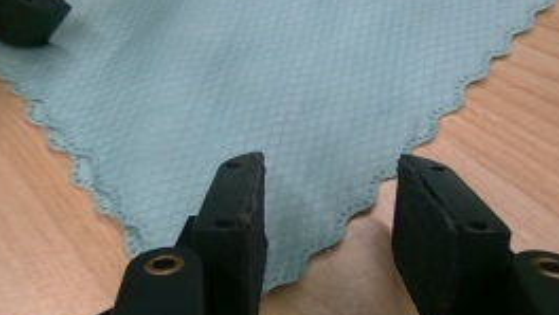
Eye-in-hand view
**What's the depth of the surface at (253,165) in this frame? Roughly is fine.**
89 mm.

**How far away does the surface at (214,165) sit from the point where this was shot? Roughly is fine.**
121 mm.

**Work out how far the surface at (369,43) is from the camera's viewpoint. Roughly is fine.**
145 mm.

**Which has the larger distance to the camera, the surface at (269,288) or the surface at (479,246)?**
The surface at (269,288).

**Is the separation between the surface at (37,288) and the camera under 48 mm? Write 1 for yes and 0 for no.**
0

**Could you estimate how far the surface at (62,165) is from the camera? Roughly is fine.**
128 mm.

